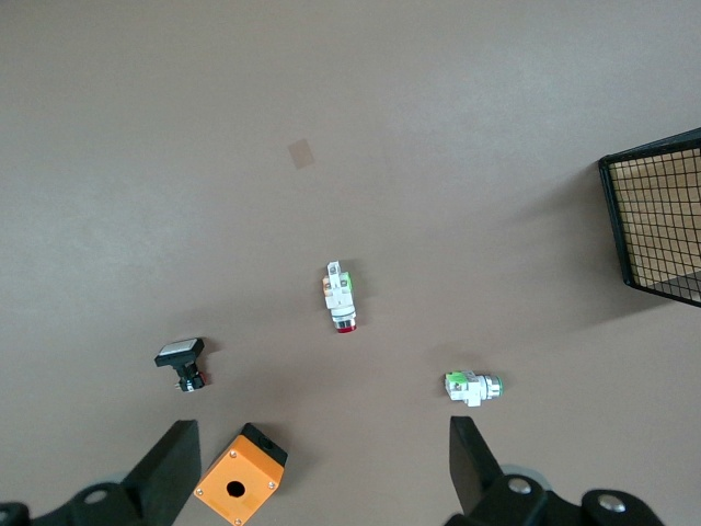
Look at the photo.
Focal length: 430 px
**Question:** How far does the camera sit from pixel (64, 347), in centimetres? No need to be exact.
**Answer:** ~54cm

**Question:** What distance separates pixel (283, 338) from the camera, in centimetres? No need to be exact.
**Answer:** ~53cm

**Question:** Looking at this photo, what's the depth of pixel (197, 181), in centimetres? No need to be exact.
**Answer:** ~50cm

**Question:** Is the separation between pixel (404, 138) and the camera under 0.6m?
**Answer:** yes

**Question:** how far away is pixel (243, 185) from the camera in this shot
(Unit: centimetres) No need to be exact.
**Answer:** ~50cm

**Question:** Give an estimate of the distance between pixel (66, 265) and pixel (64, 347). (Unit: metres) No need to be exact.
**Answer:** ~0.11m

